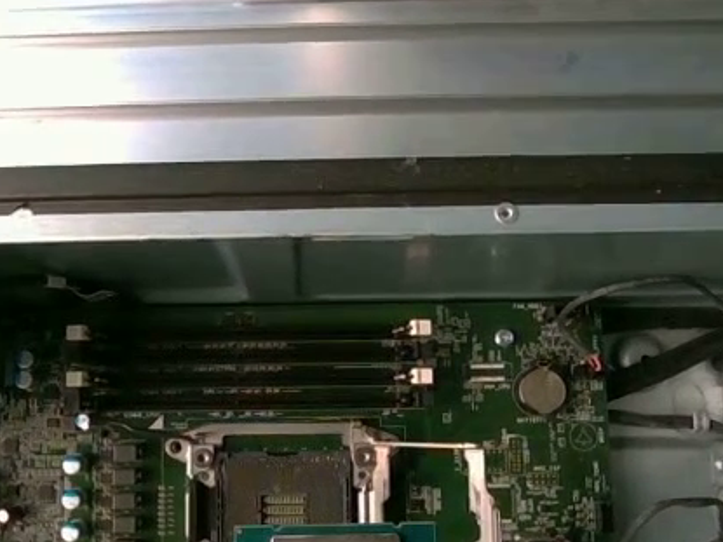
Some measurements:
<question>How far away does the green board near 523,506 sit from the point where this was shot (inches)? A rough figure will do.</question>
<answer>Approx. 12 inches</answer>
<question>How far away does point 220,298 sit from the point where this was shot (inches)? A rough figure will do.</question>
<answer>Approx. 12 inches</answer>
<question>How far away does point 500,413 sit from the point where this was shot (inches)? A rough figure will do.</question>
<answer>Approx. 12 inches</answer>
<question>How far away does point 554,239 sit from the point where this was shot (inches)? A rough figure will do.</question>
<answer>Approx. 8 inches</answer>
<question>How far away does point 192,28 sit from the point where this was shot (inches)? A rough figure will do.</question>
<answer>Approx. 14 inches</answer>
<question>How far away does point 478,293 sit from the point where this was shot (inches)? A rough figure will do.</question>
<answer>Approx. 12 inches</answer>
